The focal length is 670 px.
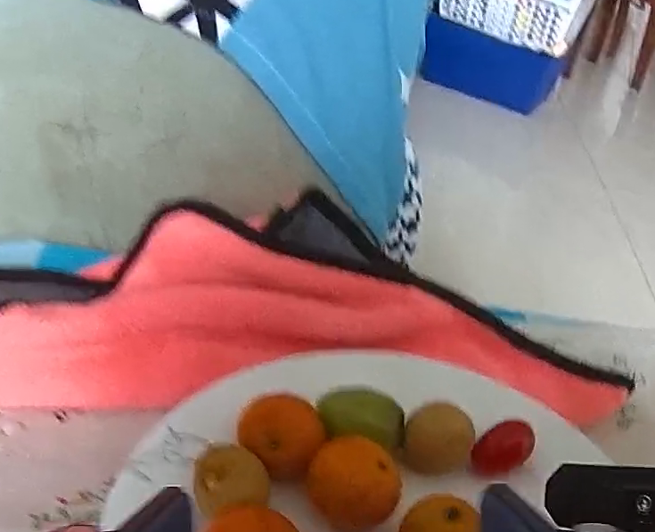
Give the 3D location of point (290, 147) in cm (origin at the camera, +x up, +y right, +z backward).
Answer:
(6.0, -1.9, -33.4)

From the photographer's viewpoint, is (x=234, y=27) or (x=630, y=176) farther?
(x=630, y=176)

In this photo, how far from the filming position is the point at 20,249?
0.37m

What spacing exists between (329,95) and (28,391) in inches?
7.66

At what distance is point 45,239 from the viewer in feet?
1.24

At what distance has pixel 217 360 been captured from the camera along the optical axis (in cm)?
27.8

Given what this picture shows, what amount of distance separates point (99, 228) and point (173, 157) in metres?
0.07

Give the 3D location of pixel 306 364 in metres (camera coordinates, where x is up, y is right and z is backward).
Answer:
(-0.042, -0.009, -0.281)

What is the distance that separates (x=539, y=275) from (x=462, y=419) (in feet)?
2.79

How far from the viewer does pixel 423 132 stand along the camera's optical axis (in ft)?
4.86

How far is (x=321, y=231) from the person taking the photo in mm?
334

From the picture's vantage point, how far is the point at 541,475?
9.93 inches

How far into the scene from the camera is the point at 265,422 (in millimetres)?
232

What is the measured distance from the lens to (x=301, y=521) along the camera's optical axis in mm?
224

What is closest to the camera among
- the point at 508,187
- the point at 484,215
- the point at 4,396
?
the point at 4,396

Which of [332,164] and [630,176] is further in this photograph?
[630,176]

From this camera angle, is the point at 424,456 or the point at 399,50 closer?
the point at 424,456

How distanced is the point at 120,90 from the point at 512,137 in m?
1.35

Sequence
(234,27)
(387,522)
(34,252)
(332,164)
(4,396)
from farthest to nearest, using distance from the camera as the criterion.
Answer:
1. (34,252)
2. (332,164)
3. (234,27)
4. (4,396)
5. (387,522)

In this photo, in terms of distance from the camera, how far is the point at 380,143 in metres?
0.34

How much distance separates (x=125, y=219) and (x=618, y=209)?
3.941 ft

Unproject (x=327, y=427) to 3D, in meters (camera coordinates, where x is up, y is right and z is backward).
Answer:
(-0.060, 0.000, -0.244)

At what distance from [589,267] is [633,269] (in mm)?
96
